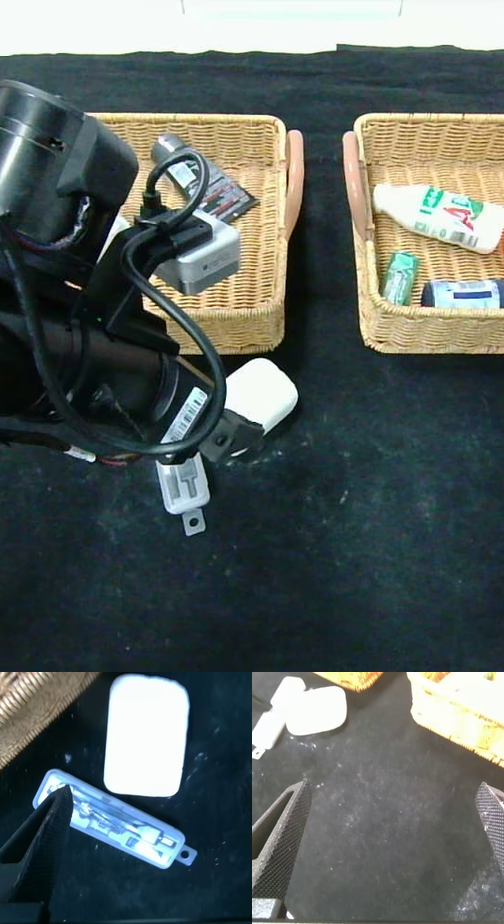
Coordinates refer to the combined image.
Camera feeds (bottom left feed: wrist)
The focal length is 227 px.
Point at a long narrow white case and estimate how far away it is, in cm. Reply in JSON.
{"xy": [121, 829], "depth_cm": 18.7}
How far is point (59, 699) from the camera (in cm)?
15.6
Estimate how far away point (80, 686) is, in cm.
16.5
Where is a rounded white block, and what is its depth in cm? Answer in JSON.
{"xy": [147, 736], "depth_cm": 16.7}
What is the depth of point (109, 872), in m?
0.204
